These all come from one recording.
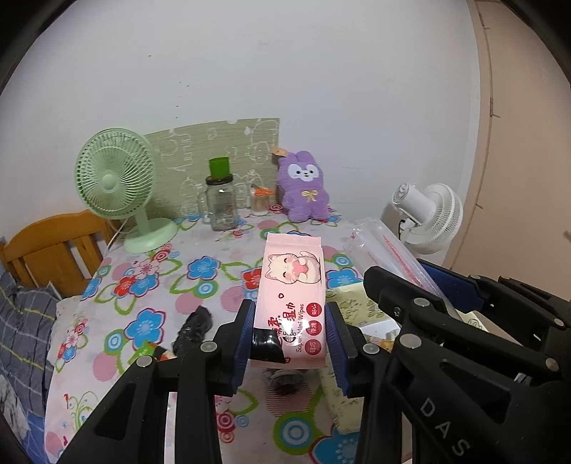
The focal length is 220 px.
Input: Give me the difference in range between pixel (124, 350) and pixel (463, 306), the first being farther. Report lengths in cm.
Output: ~16.6 centimeters.
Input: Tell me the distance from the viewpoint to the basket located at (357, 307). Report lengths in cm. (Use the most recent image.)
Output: ~26.8 centimeters.
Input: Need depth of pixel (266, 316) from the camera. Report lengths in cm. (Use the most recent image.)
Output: ~11.5 centimeters.
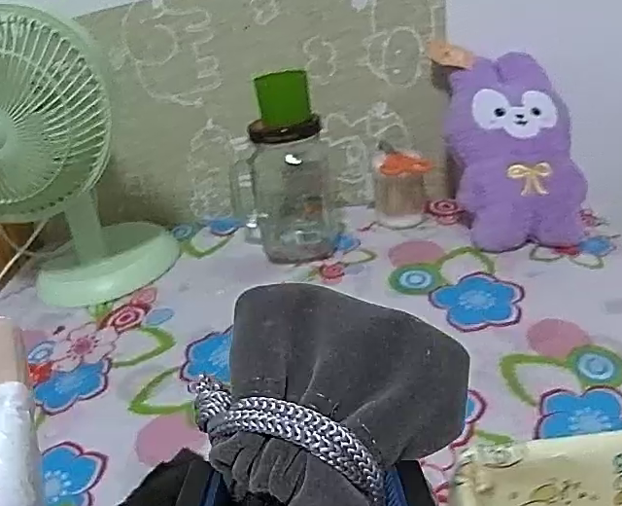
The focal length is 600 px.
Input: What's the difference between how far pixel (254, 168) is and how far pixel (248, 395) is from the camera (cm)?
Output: ~46.4 centimeters.
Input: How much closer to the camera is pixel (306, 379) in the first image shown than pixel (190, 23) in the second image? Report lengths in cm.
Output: 40.0 centimeters.
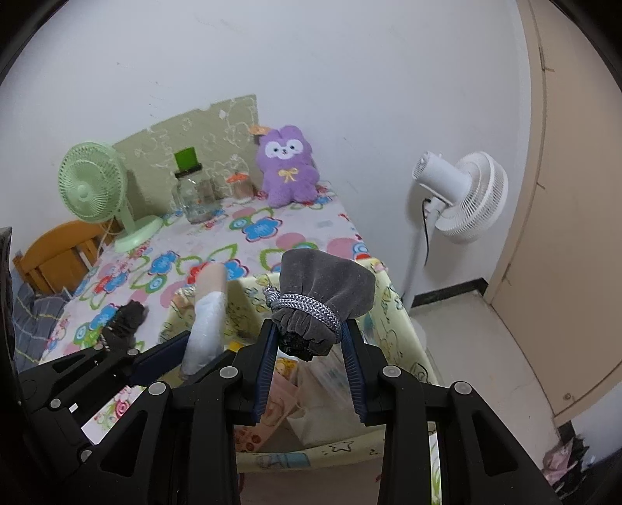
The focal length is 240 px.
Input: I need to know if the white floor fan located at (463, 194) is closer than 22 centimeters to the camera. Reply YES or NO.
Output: NO.
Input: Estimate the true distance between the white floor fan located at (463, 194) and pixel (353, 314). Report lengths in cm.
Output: ~61.1 centimeters.
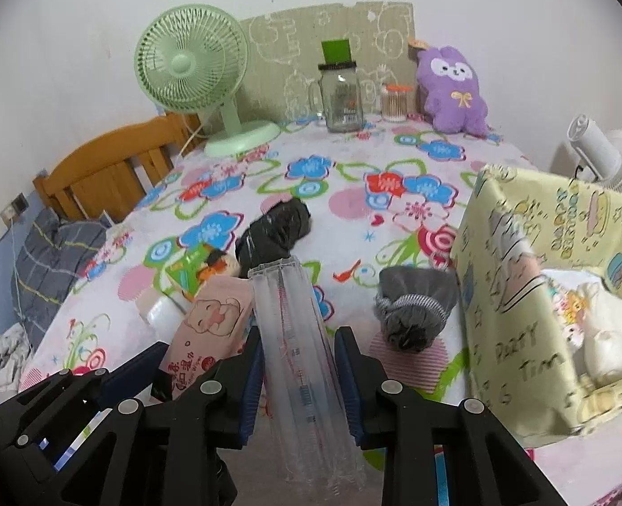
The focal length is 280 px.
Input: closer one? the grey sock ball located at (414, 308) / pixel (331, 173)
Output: The grey sock ball located at (414, 308).
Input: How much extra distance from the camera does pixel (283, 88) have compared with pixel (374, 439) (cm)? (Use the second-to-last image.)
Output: ~39.9 centimeters.
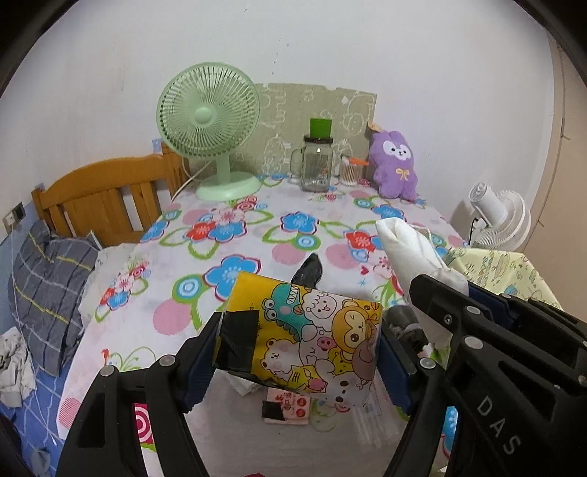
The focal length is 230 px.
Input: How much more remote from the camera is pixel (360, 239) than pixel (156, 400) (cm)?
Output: ~35.3 centimeters.
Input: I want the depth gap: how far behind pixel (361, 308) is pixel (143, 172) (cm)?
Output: ~46.9 centimeters.
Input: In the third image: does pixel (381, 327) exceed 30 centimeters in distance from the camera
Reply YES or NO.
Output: NO.
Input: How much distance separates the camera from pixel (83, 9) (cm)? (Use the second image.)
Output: ~64.2 centimeters.
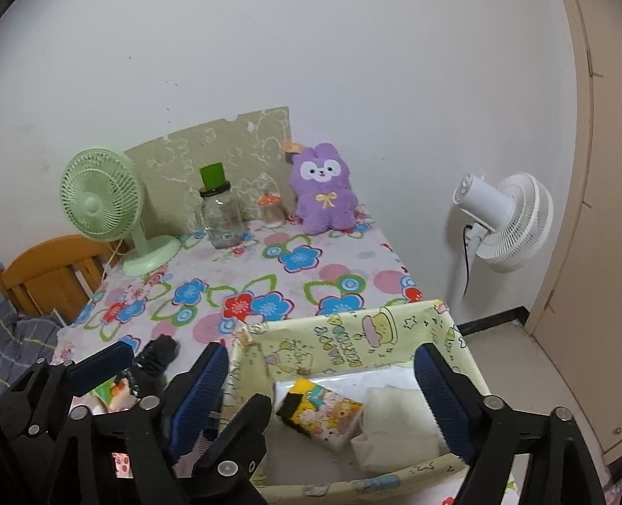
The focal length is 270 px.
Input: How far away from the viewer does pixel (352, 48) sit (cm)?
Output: ~53.0 centimeters.
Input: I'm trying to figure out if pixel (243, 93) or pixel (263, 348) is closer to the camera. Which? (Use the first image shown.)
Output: Pixel (263, 348).
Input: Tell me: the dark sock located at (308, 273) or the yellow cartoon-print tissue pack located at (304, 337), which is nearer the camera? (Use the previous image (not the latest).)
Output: The yellow cartoon-print tissue pack.
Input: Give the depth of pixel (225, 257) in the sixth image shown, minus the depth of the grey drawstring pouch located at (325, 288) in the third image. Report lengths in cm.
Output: 45.5 centimeters.
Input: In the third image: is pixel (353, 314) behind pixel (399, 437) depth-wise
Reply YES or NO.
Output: YES.
